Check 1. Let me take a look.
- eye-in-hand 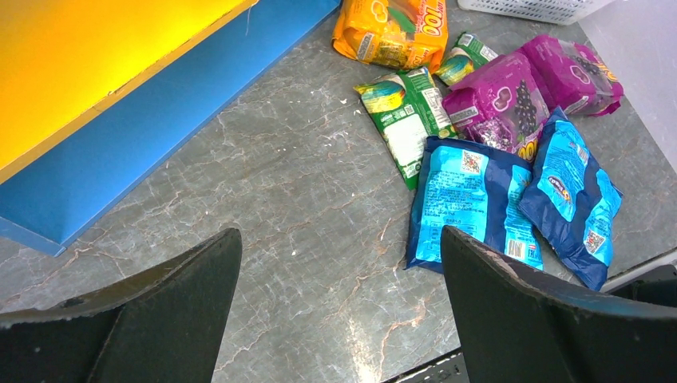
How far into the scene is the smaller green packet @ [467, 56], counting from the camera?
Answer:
0.545m
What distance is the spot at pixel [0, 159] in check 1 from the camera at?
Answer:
0.223m
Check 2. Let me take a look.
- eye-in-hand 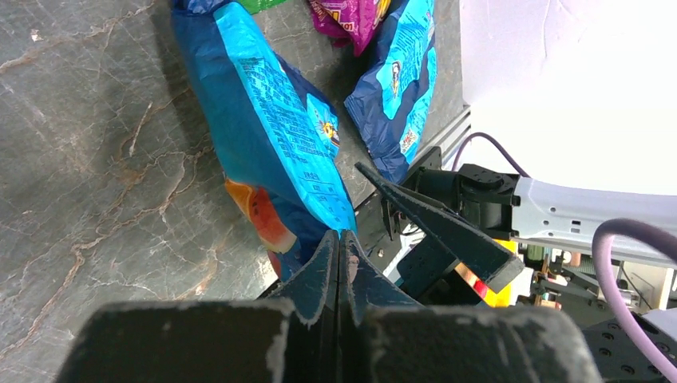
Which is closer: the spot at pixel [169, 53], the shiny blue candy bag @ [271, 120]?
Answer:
the shiny blue candy bag @ [271, 120]
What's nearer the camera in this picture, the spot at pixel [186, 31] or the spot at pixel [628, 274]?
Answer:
the spot at pixel [186, 31]
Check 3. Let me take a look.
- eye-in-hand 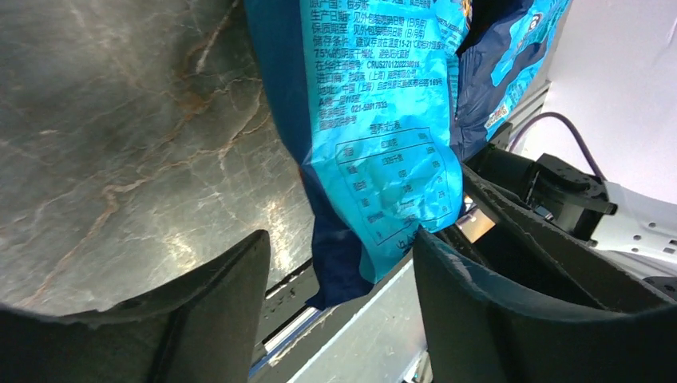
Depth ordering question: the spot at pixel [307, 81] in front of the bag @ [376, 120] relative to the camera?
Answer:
yes
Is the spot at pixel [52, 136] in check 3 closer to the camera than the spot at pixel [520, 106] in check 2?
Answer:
yes
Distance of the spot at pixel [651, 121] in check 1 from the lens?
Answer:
0.675m
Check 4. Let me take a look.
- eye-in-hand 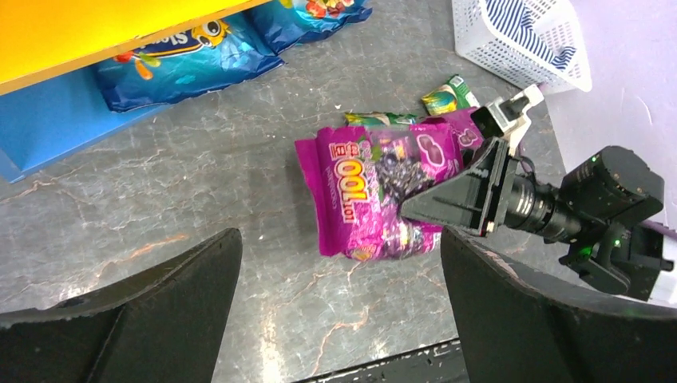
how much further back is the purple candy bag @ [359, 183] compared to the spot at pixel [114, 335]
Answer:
0.266m
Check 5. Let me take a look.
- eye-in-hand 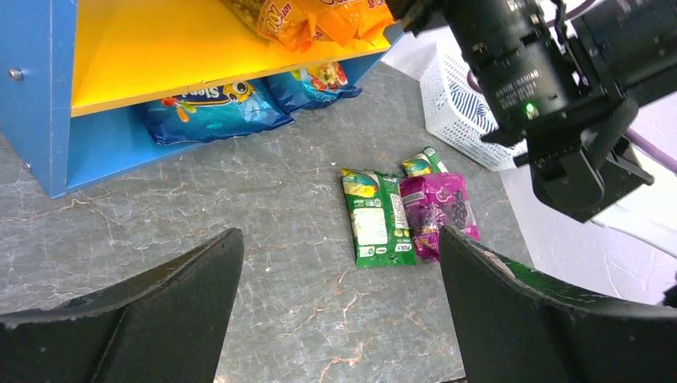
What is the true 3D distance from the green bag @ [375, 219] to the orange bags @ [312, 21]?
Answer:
0.309m
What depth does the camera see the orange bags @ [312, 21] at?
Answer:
0.343m
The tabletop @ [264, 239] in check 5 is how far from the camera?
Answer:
0.443m
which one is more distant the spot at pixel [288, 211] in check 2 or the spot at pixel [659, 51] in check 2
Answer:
the spot at pixel [659, 51] in check 2
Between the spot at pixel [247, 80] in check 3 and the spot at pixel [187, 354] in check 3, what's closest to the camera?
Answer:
the spot at pixel [187, 354] in check 3
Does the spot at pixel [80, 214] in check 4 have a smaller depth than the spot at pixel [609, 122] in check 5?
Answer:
no
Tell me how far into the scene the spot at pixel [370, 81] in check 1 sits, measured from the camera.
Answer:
0.515m
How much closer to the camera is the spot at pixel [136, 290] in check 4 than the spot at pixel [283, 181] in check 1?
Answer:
0.338m
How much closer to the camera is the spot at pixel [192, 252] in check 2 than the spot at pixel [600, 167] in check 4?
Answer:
0.073m
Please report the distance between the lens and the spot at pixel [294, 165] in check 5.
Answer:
0.531m
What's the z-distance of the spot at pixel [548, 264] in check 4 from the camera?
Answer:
0.662m
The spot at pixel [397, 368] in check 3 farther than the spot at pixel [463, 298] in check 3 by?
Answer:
0.520m
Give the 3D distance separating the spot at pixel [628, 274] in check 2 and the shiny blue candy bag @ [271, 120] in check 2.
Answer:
1.051m
